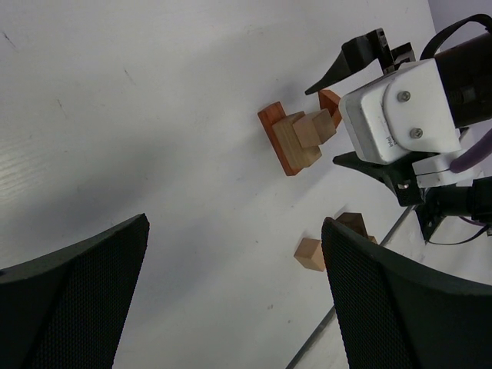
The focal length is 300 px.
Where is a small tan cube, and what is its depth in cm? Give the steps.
Location: (308, 254)
Edges: (310, 238), (310, 268)
Apparent size = 268 − 238 = 30 px
True size ≈ 3.8 cm
Distance from the camera = focal length × true size ÷ apparent size = 300 × 3.8 ÷ 30 = 38.0 cm
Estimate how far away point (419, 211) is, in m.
0.596
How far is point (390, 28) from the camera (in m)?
0.567
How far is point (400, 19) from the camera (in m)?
0.591
